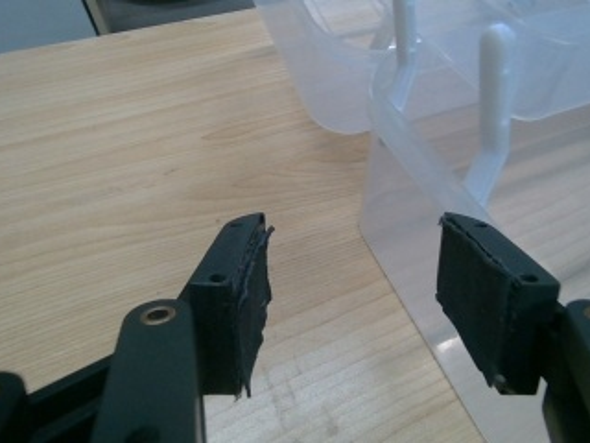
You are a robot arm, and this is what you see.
The estimated depth of pixel x=533, y=364 from the camera is 7.4cm.
In camera coordinates, pixel x=28, y=287 has a depth of 23.6cm.
The depth of pixel x=218, y=45 is 38.4cm.
The distance between the lens and pixel x=166, y=78 is 35.3cm.
